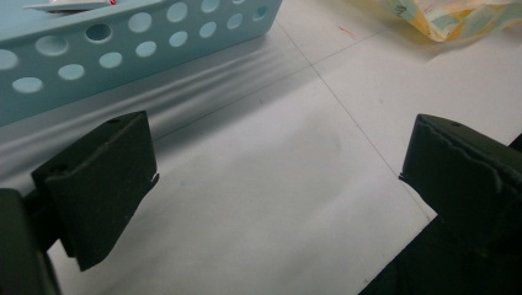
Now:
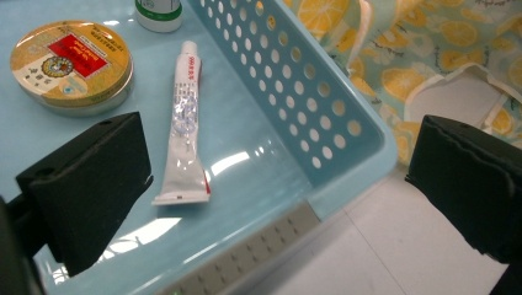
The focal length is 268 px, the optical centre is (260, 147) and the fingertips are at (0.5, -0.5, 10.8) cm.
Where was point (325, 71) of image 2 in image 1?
out of view
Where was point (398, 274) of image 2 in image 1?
[374, 135]
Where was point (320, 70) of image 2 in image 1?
out of view
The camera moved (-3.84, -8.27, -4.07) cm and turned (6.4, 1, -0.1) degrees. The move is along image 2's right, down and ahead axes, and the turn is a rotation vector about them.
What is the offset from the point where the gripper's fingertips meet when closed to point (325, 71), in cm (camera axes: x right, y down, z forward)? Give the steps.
Same point in image 1: out of view, so can't triangulate
Estimated depth ≈ 15.6 cm
Right of the camera = (x − centre x) × depth ÷ focal length = (325 − 260) × 15.6 ÷ 268 = 3.8 cm
Down from the camera = (y − centre y) × depth ÷ focal length = (71 − 147) × 15.6 ÷ 268 = -4.4 cm
Offset = (right, down, depth) − fingertips = (3.8, -4.4, 15.6) − (0.5, -0.5, 10.8) = (3.3, -3.9, 4.8) cm
Between the fingers? no
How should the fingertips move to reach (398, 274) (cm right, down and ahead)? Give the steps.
Same point in image 1: (374, 135)
Lens distortion: small
Corrected for the turn = (374, 135) rotated by (-6.4, -1, 0.1) degrees = (369, 165)
Shift in y = 165 − 274 = -109 px
Pixels from centre = 165 − 147 = 18 px
Depth = (focal length × move down − pixels from centre × move ahead) ÷ shift = (268 × (-8.27) − 18 × (-4.07)) ÷ (-109) = (-2216.36 − (-73.26)) ÷ (-109) = -2143.1 ÷ (-109) = 19.7 cm
Right of the camera ≈ 10.2 cm
Down from the camera ≈ 9.5 cm
Offset = (right, down, depth) − fingertips = (10.2, 9.5, 19.7) − (0.5, -0.5, 10.8) = (9.7, 10.0, 8.9) cm
Between the fingers? no
